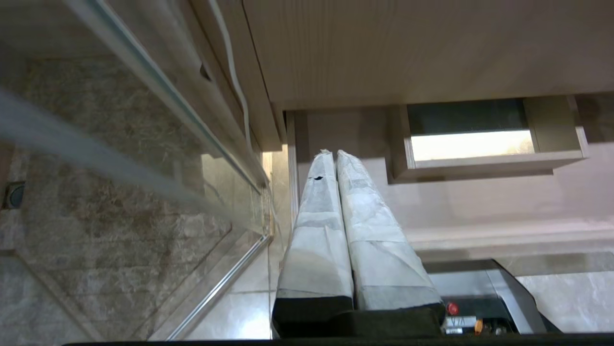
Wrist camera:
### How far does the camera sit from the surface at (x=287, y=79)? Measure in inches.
20.4 inches

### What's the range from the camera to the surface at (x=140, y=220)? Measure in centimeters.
97.6 centimeters

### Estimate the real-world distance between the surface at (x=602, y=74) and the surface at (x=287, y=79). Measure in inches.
23.4 inches

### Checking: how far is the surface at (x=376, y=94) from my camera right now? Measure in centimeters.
59.3 centimeters

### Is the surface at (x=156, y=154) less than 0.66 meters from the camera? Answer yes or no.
Yes

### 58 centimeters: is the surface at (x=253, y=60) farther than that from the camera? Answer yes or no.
No

